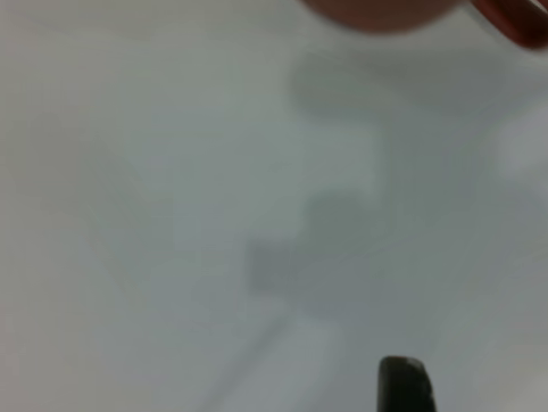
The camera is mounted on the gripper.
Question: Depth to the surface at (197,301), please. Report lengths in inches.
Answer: 12 inches

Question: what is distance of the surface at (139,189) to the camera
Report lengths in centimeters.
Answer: 31 centimeters

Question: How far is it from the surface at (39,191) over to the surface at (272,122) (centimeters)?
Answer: 11 centimeters

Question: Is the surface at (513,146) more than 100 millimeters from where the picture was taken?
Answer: yep

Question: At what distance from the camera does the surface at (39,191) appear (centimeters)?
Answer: 30 centimeters

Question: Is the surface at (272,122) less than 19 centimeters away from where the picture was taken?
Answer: nope

